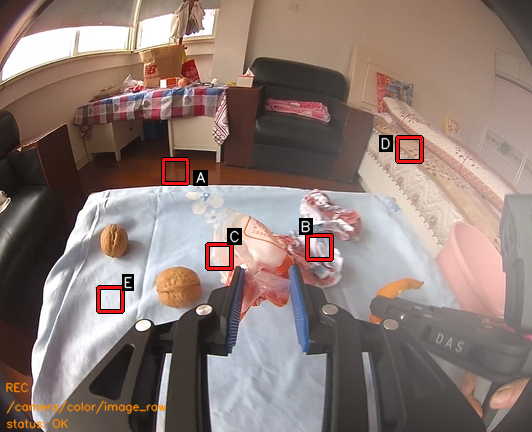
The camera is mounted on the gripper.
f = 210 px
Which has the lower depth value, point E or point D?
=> point E
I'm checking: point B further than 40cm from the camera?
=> No
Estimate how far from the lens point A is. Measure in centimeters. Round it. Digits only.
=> 124
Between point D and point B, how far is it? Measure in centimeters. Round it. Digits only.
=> 97
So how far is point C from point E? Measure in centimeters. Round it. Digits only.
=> 13
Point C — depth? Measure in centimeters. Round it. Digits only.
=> 13
